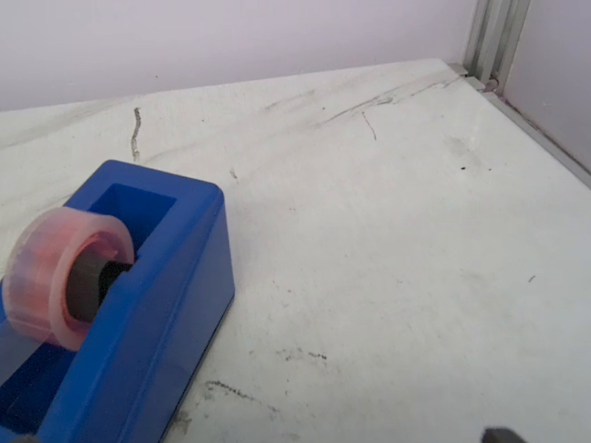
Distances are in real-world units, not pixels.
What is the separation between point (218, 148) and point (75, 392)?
0.216 metres

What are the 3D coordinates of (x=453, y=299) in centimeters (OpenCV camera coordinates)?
(7.5, 3.5, 23.2)

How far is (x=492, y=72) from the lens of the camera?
0.455 metres

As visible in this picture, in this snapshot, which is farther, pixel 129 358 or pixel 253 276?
pixel 253 276

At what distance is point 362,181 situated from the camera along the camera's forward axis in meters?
0.295

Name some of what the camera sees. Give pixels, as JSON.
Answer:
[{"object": "blue tape dispenser", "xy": [66, 363]}]

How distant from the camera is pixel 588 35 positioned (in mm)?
353

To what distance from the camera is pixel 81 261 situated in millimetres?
140

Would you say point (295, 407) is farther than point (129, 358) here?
Yes

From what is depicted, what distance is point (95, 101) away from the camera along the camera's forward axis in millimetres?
372

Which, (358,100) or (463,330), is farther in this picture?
(358,100)

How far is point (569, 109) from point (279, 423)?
33.1cm

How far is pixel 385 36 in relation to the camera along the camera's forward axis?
0.427 meters

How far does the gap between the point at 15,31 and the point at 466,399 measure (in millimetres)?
384

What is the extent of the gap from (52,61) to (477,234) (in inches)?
13.40

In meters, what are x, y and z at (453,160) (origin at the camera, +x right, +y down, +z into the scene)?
(0.105, -0.040, 0.318)

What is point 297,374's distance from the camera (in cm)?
19.8

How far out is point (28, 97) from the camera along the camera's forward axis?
1.188ft
